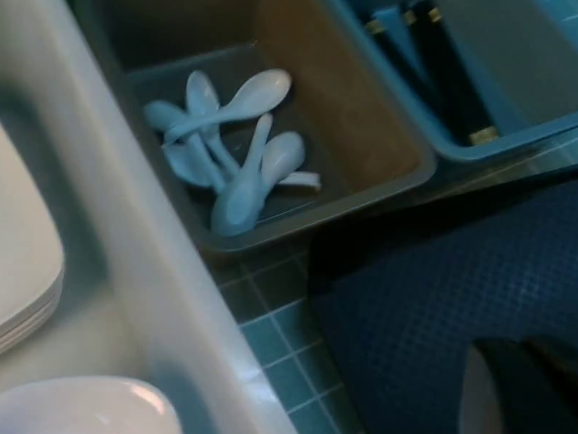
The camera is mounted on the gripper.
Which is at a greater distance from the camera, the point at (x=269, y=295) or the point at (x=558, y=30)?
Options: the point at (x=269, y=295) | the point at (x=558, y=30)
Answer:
the point at (x=558, y=30)
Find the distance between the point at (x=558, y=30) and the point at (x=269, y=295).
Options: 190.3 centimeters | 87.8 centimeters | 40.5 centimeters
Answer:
40.5 centimeters
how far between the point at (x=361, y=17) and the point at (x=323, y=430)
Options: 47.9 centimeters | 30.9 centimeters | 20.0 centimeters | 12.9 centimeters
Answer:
47.9 centimeters
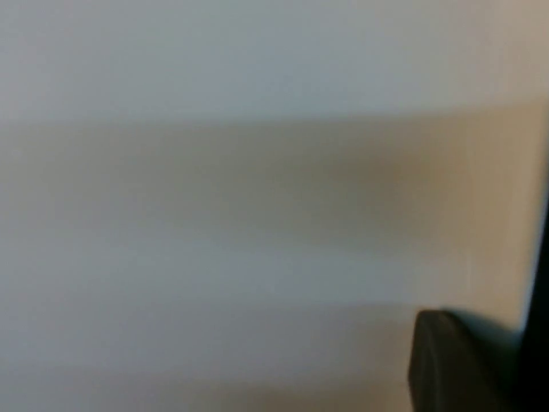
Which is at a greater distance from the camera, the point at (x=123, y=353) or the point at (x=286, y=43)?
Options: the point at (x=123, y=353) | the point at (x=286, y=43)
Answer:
the point at (x=123, y=353)
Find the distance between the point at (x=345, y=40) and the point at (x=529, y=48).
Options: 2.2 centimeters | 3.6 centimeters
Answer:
3.6 centimeters
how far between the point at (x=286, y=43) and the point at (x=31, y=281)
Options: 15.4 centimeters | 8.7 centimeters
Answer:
8.7 centimeters
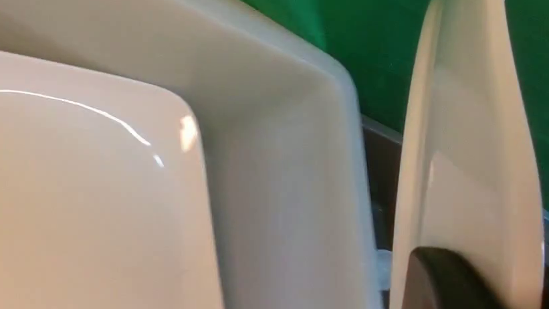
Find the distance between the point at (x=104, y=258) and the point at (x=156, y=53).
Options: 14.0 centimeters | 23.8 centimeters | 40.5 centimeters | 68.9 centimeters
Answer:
14.0 centimeters
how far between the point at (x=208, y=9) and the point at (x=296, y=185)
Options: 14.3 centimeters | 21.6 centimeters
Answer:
14.3 centimeters
